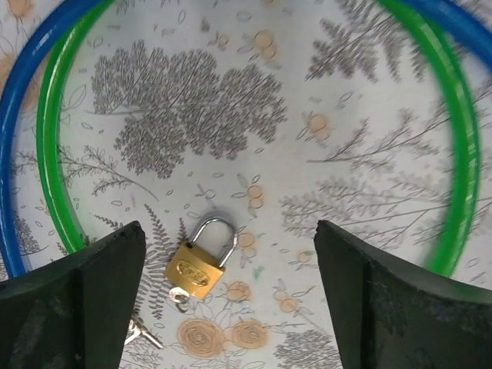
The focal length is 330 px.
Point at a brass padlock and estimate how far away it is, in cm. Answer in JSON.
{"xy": [194, 272], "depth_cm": 23.9}
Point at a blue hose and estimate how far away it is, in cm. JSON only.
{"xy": [38, 49], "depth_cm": 20.7}
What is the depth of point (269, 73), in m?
0.205
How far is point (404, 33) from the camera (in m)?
0.186
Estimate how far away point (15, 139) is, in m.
0.248
